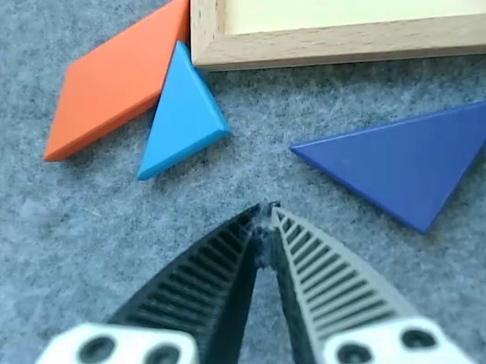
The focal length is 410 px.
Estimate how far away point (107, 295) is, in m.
0.143
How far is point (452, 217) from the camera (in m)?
0.125
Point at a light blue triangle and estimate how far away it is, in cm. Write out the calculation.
Location: (189, 122)
Endpoints: (157, 109), (229, 131)
Size in the image = √((229 − 157)² + (131 − 109)²) = 75 px
True size ≈ 2.5 cm
Distance from the camera = focal length × true size ÷ size in the image = 410 × 2.5 ÷ 75 = 13.7 cm
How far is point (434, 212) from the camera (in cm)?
11.7
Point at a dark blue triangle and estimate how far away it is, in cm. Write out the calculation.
Location: (406, 165)
Endpoints: (400, 120), (425, 231)
Size in the image = √((425 − 400)² + (231 − 120)²) = 114 px
True size ≈ 3.3 cm
Distance from the camera = focal length × true size ÷ size in the image = 410 × 3.3 ÷ 114 = 11.9 cm
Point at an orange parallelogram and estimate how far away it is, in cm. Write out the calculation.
Location: (115, 82)
Endpoints: (97, 46), (140, 114)
Size in the image = √((140 − 97)² + (114 − 46)²) = 80 px
True size ≈ 2.7 cm
Distance from the camera = focal length × true size ÷ size in the image = 410 × 2.7 ÷ 80 = 13.8 cm
